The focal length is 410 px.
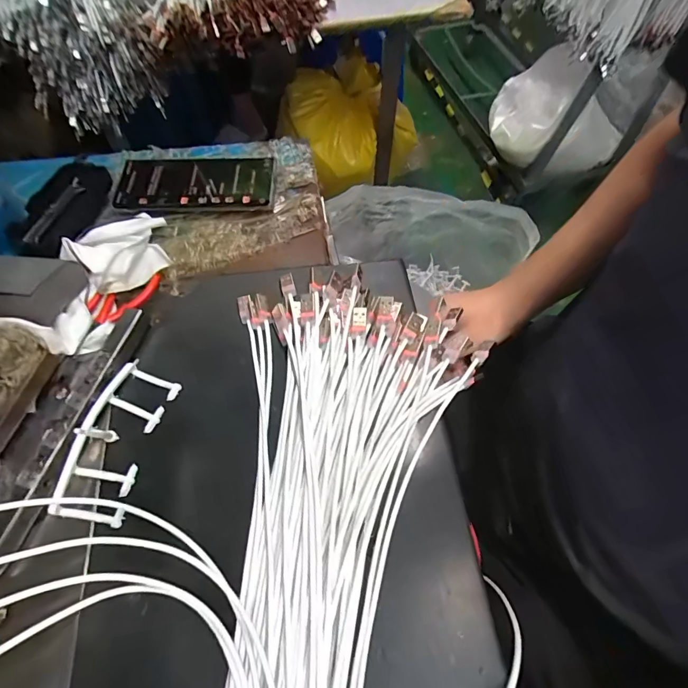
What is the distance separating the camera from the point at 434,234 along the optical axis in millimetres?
872

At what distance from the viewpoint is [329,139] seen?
982 millimetres

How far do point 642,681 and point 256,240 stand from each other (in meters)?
0.509

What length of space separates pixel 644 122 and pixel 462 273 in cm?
111.2

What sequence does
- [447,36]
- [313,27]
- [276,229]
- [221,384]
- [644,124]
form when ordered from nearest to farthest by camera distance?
[221,384] → [276,229] → [313,27] → [644,124] → [447,36]

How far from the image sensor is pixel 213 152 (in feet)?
1.511

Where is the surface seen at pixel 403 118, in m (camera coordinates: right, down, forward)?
(0.143, -0.545, 0.992)

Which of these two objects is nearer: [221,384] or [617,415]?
[617,415]

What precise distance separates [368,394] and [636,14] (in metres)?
1.307

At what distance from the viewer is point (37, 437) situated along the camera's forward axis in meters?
0.318

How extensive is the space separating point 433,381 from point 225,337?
0.591 ft

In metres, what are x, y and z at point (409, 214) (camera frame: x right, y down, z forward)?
(0.127, -0.252, 0.802)

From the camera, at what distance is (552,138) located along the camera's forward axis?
132.1 centimetres

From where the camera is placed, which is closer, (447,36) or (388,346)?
(388,346)

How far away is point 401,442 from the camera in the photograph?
310mm

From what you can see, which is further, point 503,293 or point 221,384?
point 503,293

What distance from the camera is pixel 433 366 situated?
33.5cm

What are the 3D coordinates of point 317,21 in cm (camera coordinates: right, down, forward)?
(-4.2, -51.6, 65.8)

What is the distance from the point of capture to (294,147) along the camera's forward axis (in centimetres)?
46.5

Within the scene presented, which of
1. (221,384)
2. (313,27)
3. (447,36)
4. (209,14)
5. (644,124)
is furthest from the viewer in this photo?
(447,36)

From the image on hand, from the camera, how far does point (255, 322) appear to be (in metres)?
0.353

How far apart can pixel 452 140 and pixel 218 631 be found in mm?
1913

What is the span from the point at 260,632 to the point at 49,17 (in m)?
0.758
